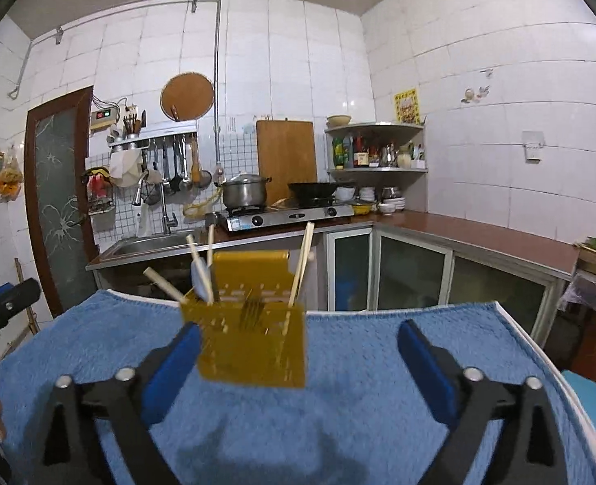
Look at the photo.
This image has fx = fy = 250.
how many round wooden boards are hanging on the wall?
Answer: Just one
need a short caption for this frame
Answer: Gripper facing a yellow utensil holder in a kitchen
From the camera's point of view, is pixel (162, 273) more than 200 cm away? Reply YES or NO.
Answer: NO.
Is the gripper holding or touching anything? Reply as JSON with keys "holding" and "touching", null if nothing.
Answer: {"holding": null, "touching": null}
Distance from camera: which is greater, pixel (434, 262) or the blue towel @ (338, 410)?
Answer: pixel (434, 262)
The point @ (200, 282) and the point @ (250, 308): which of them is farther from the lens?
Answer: point @ (200, 282)
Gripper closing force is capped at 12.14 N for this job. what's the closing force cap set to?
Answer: 12.14 N
